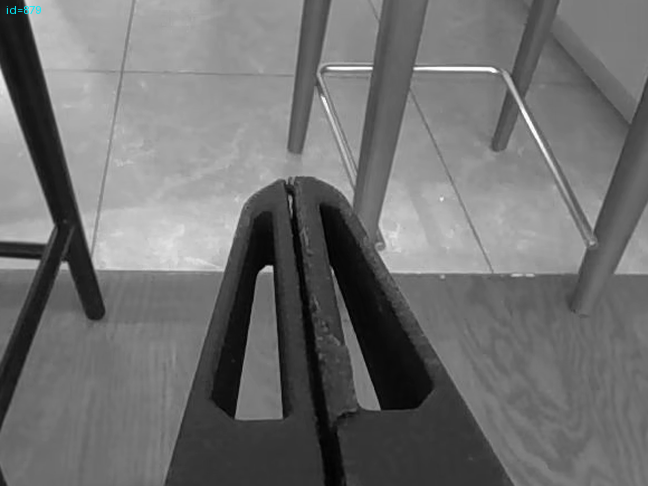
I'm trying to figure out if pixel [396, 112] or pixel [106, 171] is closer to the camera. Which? pixel [396, 112]
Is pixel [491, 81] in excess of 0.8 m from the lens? yep
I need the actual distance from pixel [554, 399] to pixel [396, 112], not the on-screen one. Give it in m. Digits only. 0.430
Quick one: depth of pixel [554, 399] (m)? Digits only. 0.965
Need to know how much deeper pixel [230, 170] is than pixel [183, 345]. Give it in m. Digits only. 0.305
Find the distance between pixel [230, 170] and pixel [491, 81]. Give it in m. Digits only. 0.667
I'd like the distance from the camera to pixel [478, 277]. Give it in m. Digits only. 1.119
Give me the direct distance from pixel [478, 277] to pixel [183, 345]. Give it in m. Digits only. 0.459
